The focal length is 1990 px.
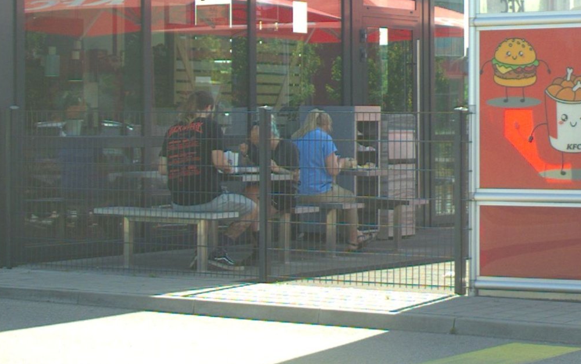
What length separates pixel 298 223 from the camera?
54.8 feet

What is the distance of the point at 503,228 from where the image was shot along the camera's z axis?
45.1 feet

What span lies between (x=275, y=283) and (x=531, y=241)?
2174 millimetres

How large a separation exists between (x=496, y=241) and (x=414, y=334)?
5.07 feet

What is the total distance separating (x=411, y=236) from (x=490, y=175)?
6.07 m

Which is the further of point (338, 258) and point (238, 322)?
point (338, 258)

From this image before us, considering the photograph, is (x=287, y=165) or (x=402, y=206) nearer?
(x=287, y=165)

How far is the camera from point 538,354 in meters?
11.6

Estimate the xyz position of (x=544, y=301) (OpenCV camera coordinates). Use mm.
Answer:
(1725, 803, 13487)

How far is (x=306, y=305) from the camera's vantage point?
13.2 m

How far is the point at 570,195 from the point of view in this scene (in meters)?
13.4

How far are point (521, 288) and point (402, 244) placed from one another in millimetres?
5464

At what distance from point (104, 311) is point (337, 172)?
4.16 metres

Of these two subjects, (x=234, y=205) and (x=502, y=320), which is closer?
(x=502, y=320)

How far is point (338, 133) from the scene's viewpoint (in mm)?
17478

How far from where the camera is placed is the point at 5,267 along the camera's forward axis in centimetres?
1611

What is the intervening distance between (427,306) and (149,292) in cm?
213

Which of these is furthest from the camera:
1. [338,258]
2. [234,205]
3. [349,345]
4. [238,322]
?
[338,258]

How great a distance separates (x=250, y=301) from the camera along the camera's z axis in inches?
527

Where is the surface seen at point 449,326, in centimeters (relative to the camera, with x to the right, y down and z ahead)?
(99, 89, 1240)

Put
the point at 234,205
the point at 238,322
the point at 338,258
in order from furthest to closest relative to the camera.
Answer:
the point at 338,258 > the point at 234,205 > the point at 238,322

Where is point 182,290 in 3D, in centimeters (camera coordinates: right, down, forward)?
(-76, 76, 1421)

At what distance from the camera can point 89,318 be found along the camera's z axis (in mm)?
13339
